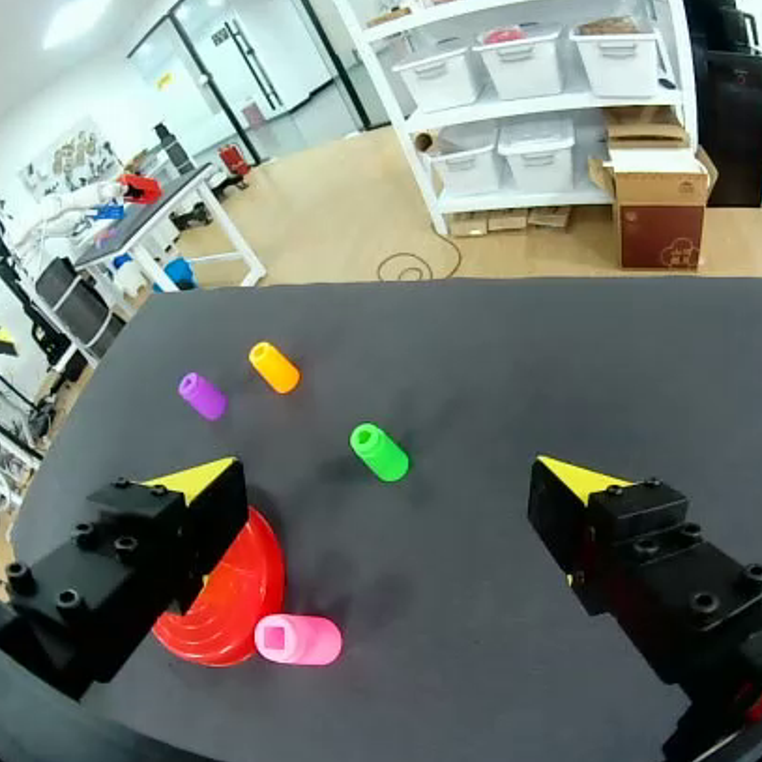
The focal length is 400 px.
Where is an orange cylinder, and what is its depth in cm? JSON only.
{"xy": [266, 358], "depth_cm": 39.2}
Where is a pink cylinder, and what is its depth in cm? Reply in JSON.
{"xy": [287, 639], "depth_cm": 18.2}
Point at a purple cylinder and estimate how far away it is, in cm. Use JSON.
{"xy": [195, 386], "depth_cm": 40.4}
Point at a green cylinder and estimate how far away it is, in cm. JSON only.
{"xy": [371, 442], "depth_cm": 27.7}
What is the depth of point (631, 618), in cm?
4.7
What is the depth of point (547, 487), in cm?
9.5
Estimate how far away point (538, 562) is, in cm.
21.7
